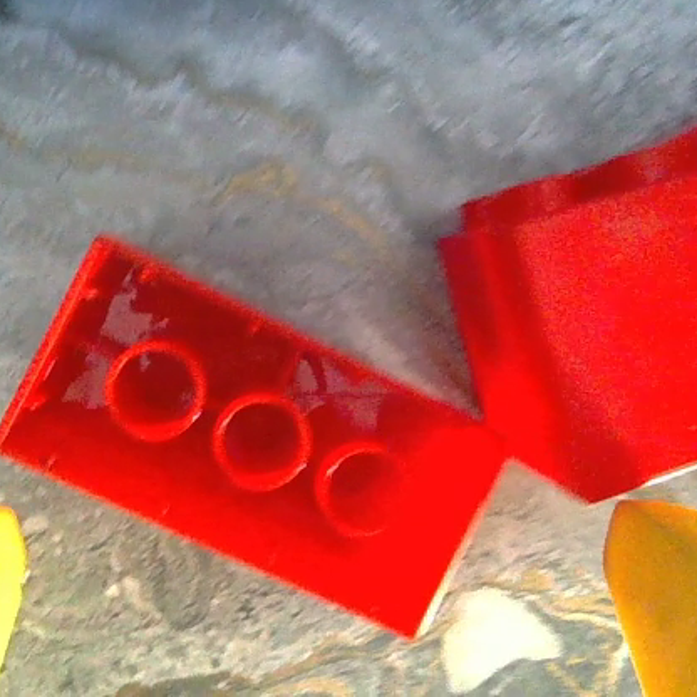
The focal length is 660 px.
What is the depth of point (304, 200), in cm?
11.1
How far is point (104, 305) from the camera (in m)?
0.090
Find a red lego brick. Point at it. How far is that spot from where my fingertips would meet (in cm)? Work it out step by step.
Where the fingertips would meet: pixel (310, 543), depth: about 9.3 cm
Red lego brick: pixel (168, 399), depth: about 9.0 cm
Forward = object depth - fingertip depth = 9.0 - 9.3 = -0.3 cm
Right of the fingertips: about -2.0 cm
Down from the fingertips: about -2.1 cm
Distance = sqrt(forward^2 + right^2 + down^2) = sqrt((-0.3)^2 + (-2.0)^2 + (-2.1)^2) = 2.9 cm
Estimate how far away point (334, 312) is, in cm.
11.2
